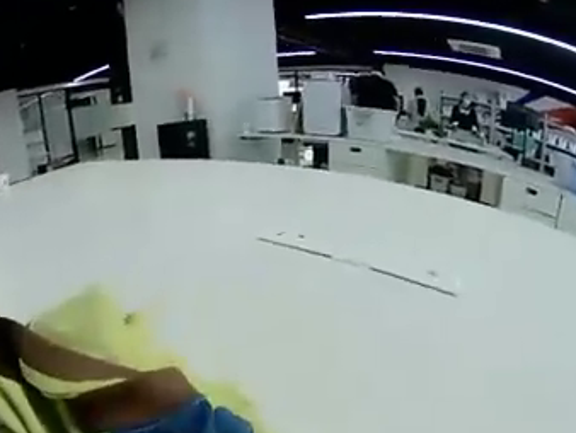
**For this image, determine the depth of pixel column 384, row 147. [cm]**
about 226.7 cm

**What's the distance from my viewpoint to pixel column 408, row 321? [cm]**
about 33.5 cm

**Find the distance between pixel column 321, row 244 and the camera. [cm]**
about 51.6 cm

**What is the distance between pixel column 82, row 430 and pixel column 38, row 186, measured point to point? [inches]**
about 56.0 in

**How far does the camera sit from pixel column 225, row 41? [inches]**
about 110.4 in

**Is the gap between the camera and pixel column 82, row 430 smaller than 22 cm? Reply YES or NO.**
YES

